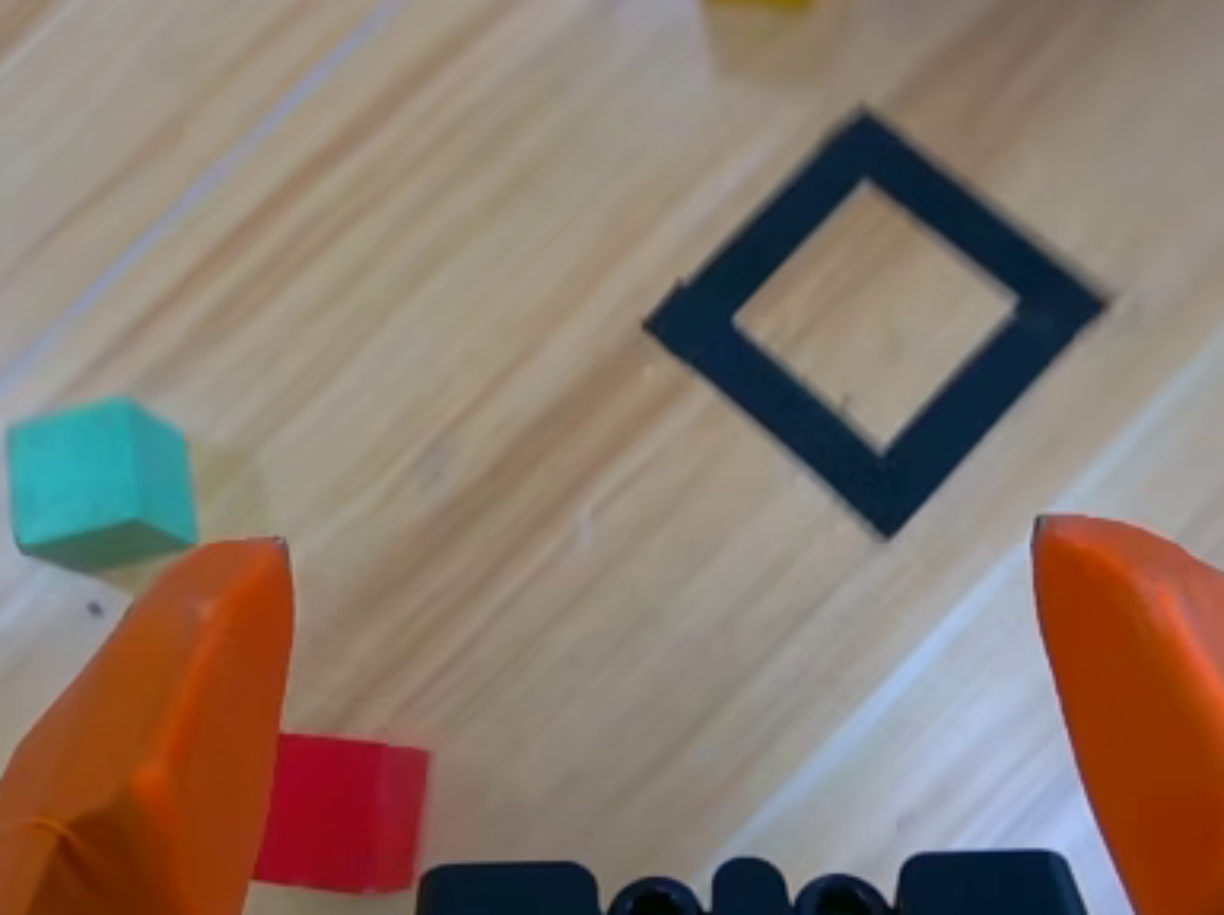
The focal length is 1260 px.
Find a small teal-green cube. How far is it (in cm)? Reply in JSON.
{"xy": [100, 468], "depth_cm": 37.4}
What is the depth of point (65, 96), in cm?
45.9
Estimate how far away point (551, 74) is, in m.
0.43
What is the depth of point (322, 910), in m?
0.37
